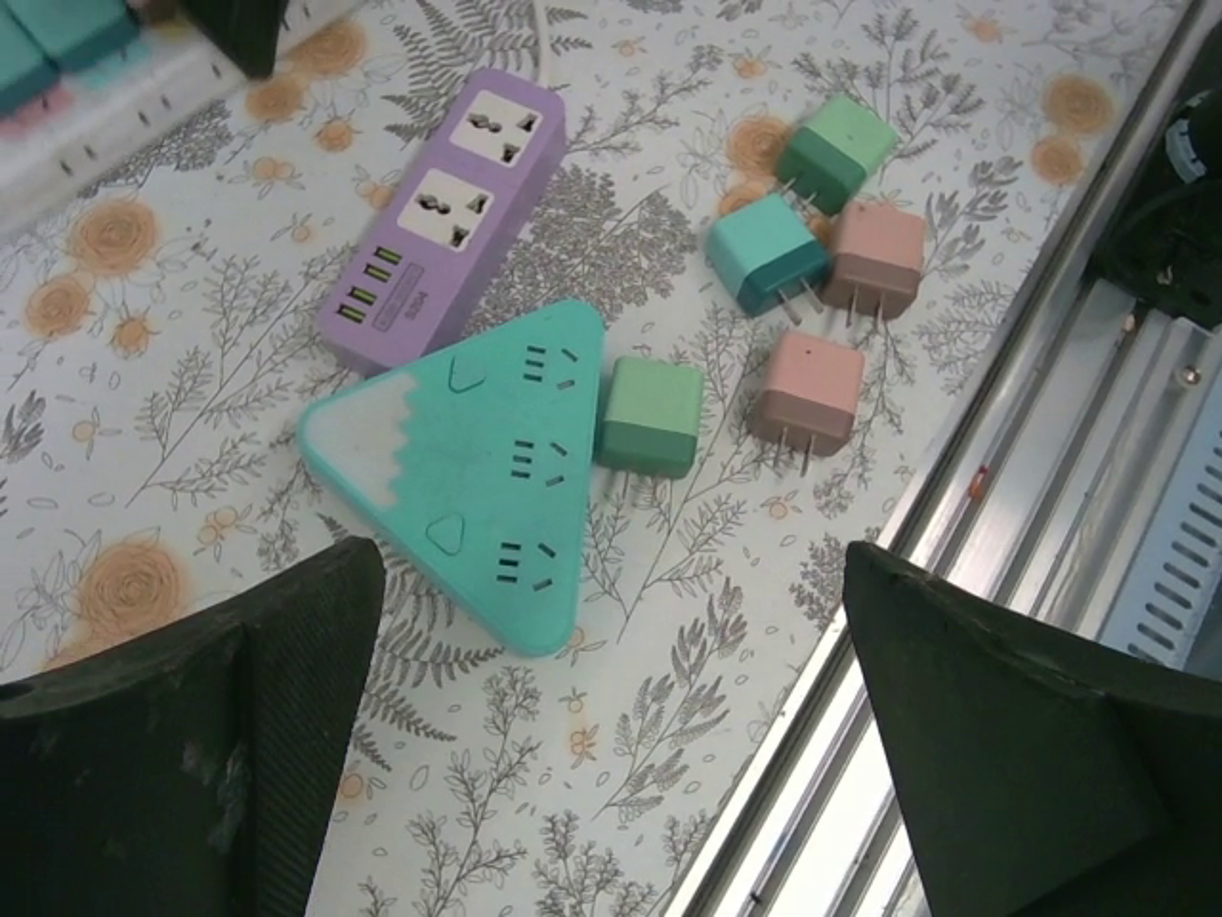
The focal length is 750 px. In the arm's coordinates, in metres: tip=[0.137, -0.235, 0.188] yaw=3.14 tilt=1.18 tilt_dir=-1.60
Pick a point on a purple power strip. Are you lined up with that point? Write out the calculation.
Purple power strip: pixel (401, 304)
Where the gripper would land if lowered straight down: (589, 632)
Gap right in the image: about -0.083 m
Gap up in the image: about 0.135 m
Image right, in the arm's axes = (cos(yaw), sin(yaw)) = (cos(3.14), sin(3.14)) = (-1.000, 0.002)
Image up, in the arm's axes = (-sin(yaw), cos(yaw)) = (-0.002, -1.000)
Move = gap right * image right + gap up * image up = -0.083 * (-1.000, 0.002) + 0.135 * (-0.002, -1.000) = (0.083, -0.135) m
New position = tip + move = (0.137, -0.235) + (0.083, -0.135) = (0.220, -0.370) m
Length of the move = sqrt(0.083^2 + (-0.135)^2) = 0.158 m
Lined up (within 0.02 m)? 0.158 >= 0.02, so no
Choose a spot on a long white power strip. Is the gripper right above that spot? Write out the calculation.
Long white power strip: pixel (134, 100)
Where the gripper would land if lowered straight down: (589, 632)
Gap right in the image: about -0.234 m
Gap up in the image: about 0.261 m
Image right, in the arm's axes = (cos(yaw), sin(yaw)) = (cos(3.14), sin(3.14)) = (-1.000, 0.002)
Image up, in the arm's axes = (-sin(yaw), cos(yaw)) = (-0.002, -1.000)
Move = gap right * image right + gap up * image up = -0.234 * (-1.000, 0.002) + 0.261 * (-0.002, -1.000) = (0.233, -0.261) m
New position = tip + move = (0.137, -0.235) + (0.233, -0.261) = (0.370, -0.496) m
Length of the move = sqrt(0.233^2 + (-0.261)^2) = 0.350 m
Lined up (within 0.02 m)? 0.350 >= 0.02, so no
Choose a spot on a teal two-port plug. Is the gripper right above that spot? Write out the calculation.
Teal two-port plug: pixel (766, 256)
Where the gripper would land if lowered straight down: (589, 632)
Gap right in the image: about 0.079 m
Gap up in the image: about 0.167 m
Image right, in the arm's axes = (cos(yaw), sin(yaw)) = (cos(3.14), sin(3.14)) = (-1.000, 0.002)
Image up, in the arm's axes = (-sin(yaw), cos(yaw)) = (-0.002, -1.000)
Move = gap right * image right + gap up * image up = 0.079 * (-1.000, 0.002) + 0.167 * (-0.002, -1.000) = (-0.079, -0.167) m
New position = tip + move = (0.137, -0.235) + (-0.079, -0.167) = (0.058, -0.402) m
Length of the move = sqrt((-0.079)^2 + (-0.167)^2) = 0.185 m
Lined up (within 0.02 m)? 0.185 >= 0.02, so no
